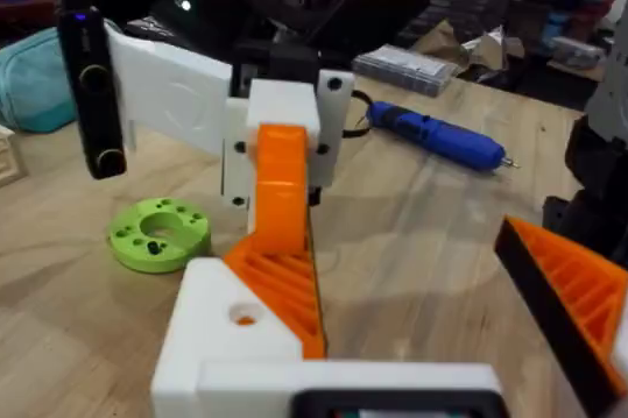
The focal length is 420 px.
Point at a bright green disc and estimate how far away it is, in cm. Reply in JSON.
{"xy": [159, 235], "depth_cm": 40.4}
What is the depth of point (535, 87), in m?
1.354
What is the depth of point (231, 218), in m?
0.443
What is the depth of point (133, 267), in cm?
36.4
